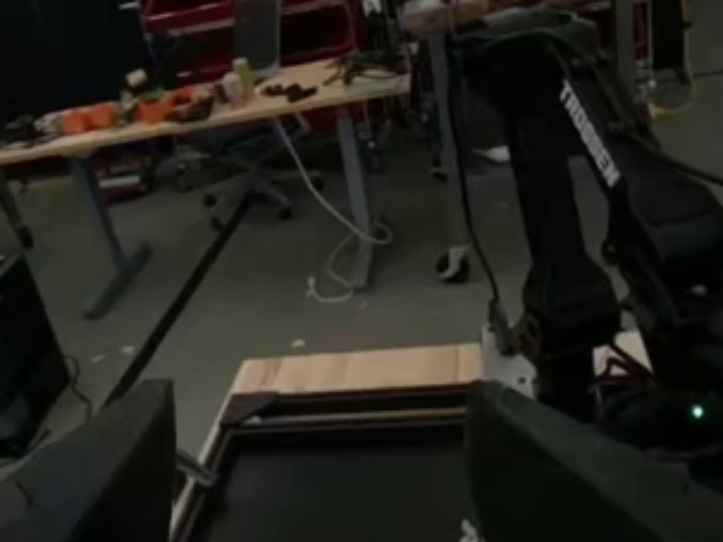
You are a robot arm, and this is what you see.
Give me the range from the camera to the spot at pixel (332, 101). I'd estimate 270.5cm.
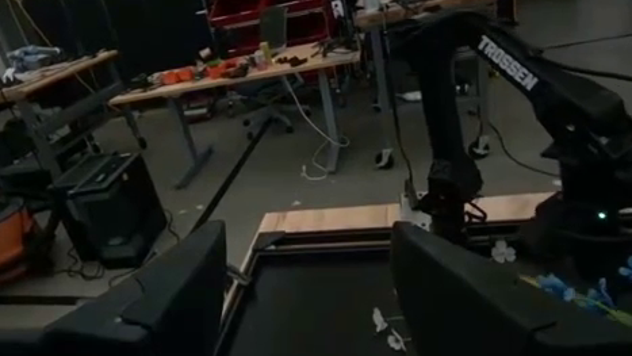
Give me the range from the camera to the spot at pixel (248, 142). I'd estimate 395.2cm.
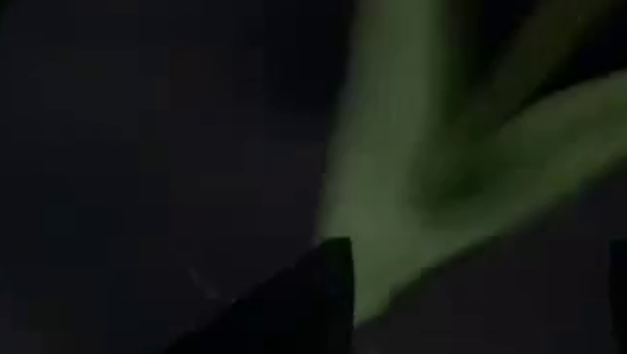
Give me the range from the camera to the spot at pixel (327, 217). I'd estimate 14.5cm.
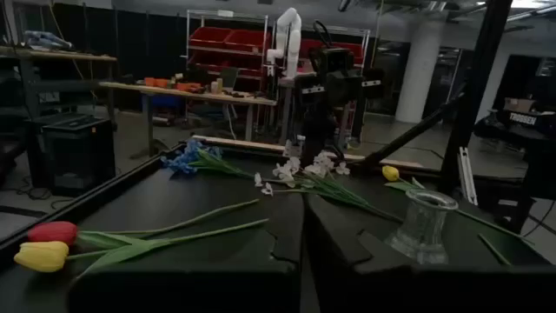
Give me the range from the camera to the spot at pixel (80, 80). I'd estimate 341.2cm.
